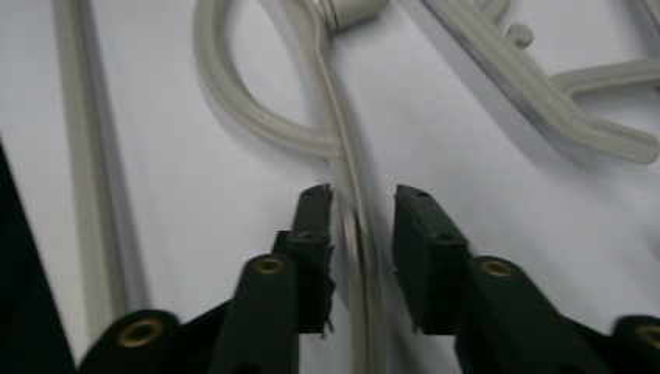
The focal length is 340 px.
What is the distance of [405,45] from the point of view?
0.443ft

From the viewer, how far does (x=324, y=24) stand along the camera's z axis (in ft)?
0.45

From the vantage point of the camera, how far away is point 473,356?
0.06 m

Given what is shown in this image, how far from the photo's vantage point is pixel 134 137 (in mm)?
133

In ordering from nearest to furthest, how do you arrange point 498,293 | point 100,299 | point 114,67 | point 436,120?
point 498,293, point 100,299, point 436,120, point 114,67

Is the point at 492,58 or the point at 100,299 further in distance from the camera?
the point at 492,58

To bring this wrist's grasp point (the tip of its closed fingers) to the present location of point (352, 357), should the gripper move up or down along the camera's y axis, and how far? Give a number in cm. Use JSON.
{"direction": "down", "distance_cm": 3.8}

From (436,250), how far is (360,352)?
40 mm

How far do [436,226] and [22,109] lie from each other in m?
0.17

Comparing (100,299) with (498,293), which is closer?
(498,293)

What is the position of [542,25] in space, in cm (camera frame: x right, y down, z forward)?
(8.4, -6.4, 13.2)

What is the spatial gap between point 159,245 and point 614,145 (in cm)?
15.5

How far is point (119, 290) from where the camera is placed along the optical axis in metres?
0.11

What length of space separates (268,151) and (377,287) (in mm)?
64

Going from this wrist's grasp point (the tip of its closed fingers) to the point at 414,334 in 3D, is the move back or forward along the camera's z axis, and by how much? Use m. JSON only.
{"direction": "back", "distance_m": 0.019}

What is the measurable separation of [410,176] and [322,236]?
5.5cm

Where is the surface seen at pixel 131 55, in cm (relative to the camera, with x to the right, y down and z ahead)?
(-8.6, -5.8, 14.6)

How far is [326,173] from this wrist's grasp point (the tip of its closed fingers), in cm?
2.1

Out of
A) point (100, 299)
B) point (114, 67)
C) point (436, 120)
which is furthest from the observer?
point (114, 67)

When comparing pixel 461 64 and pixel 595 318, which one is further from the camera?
pixel 461 64

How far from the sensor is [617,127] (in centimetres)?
10.8

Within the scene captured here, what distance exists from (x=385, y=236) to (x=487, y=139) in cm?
5.4

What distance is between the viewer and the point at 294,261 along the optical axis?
71 millimetres

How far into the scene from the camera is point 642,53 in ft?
0.41

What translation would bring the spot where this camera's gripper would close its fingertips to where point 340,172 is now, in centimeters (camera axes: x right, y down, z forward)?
(-0.5, -1.4, 0.6)

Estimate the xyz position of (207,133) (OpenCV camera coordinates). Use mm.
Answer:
(-47, -21, 130)

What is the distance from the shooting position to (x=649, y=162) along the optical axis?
0.348ft
